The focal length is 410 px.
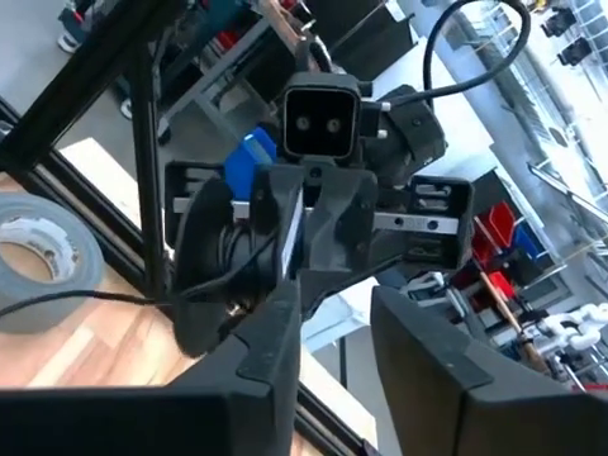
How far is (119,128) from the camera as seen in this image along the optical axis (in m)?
2.111

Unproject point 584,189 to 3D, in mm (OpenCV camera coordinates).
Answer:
(3018, -417, 4416)

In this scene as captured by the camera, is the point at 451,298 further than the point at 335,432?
Yes

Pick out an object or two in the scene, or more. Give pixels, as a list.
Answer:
- disc [209, 271]

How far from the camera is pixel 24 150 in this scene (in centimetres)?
46.0

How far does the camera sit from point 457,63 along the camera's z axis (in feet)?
15.457

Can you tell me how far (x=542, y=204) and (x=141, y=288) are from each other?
499.5 cm

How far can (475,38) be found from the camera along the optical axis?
4.605 meters

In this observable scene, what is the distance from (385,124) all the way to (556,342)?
3377 millimetres

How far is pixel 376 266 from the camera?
0.250 meters

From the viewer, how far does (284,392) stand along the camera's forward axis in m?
0.074

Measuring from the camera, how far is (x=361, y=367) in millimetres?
2882

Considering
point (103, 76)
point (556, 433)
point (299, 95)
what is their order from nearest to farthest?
1. point (556, 433)
2. point (299, 95)
3. point (103, 76)

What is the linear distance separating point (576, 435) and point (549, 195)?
17.287 feet

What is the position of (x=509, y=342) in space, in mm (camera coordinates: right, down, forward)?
(1703, 949, 3390)

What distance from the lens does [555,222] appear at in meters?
4.592

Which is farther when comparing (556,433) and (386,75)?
(386,75)

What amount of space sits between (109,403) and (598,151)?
16.727 ft
